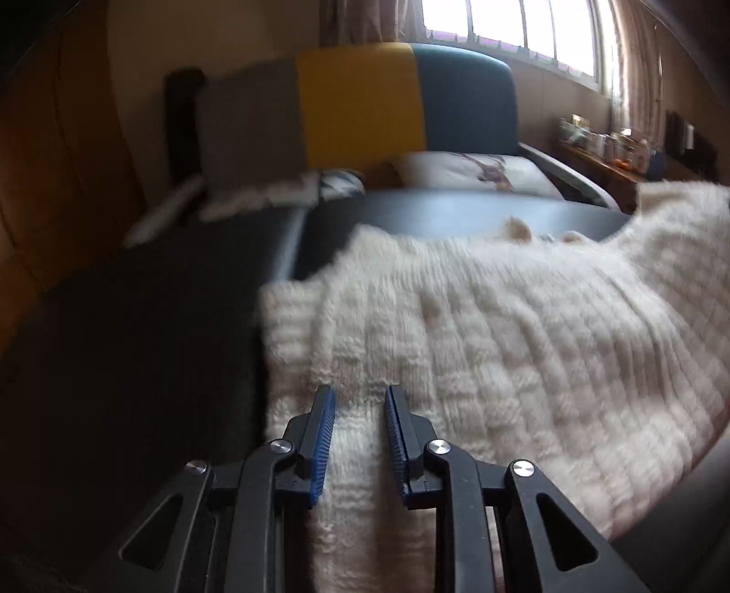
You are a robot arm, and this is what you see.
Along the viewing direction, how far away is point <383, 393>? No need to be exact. The camera is 0.13 m from point <383, 393>.
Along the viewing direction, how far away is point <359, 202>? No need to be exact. Maybe 0.36 m.
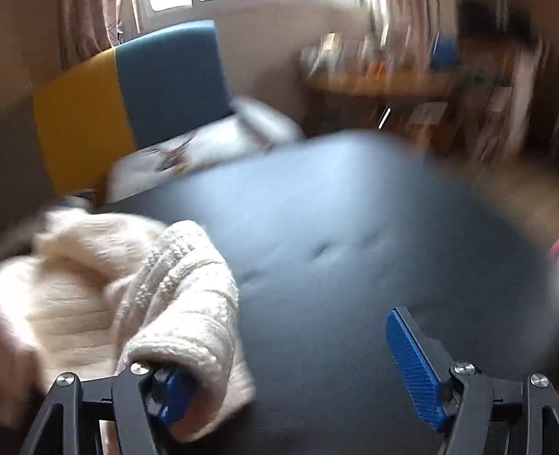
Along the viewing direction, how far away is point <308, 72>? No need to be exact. The camera is 1.15 m from point <308, 72>.
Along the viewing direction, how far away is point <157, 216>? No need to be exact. Maybe 0.41 m.
